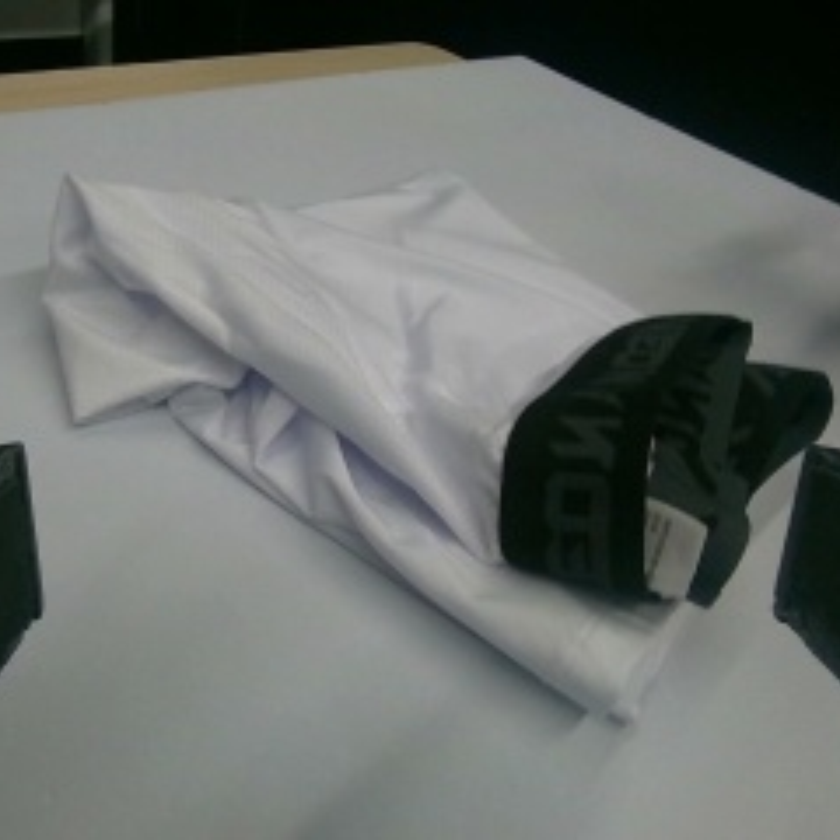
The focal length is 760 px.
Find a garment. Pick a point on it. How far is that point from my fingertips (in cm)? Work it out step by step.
Where the fingertips would meet: pixel (404, 470), depth ≈ 11.4 cm
Garment: pixel (369, 421), depth ≈ 21.9 cm
Ahead = object depth - fingertip depth = 21.9 - 11.4 = 10.5 cm
Right of the fingertips ≈ -0.1 cm
Down from the fingertips ≈ -0.7 cm
Total distance = sqrt(ahead^2 + right^2 + down^2) = sqrt(10.5^2 + (-0.1)^2 + (-0.7)^2) = 10.5 cm
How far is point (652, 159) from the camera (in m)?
0.505
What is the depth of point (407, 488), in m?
0.226
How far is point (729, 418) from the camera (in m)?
0.211
